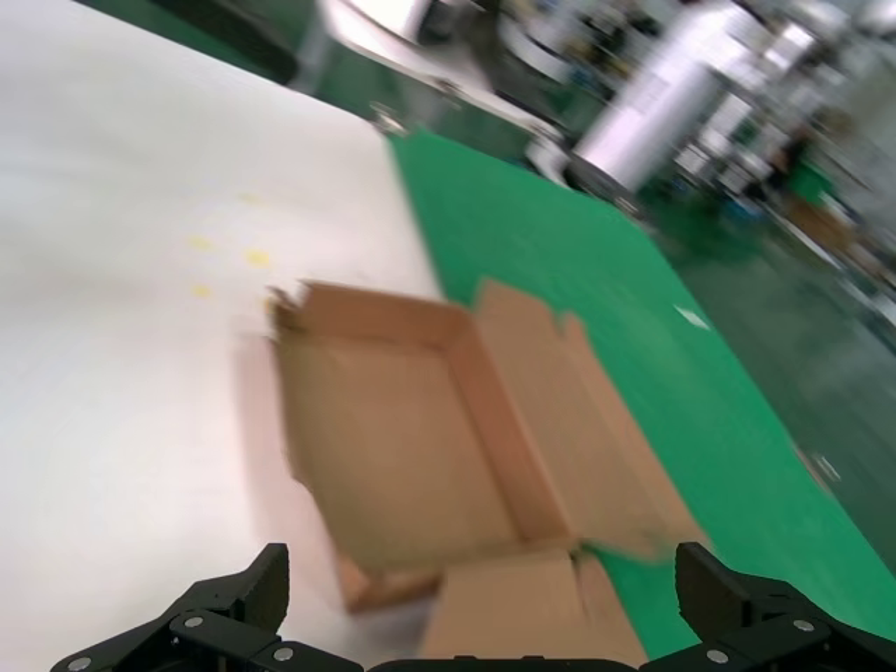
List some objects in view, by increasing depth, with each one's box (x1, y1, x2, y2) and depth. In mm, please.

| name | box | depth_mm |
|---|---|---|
| open brown cardboard box | [273, 283, 703, 610] | 480 |
| white table | [0, 0, 438, 671] | 505 |
| white table | [291, 0, 550, 133] | 1082 |
| white cylindrical machine | [570, 0, 769, 200] | 2541 |
| open brown cardboard box | [788, 197, 857, 255] | 5921 |

